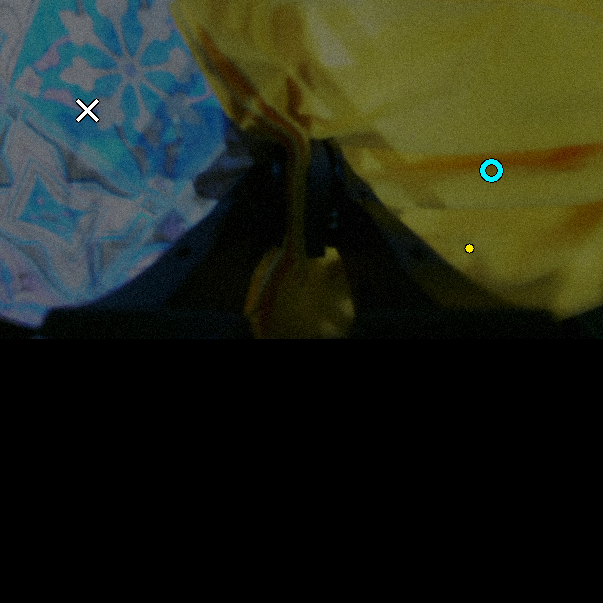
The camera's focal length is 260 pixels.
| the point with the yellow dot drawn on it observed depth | 5.3in |
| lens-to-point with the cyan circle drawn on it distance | 4.7in |
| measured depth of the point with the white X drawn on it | 4.3in |
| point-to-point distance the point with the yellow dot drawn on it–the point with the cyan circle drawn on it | 1.7in |
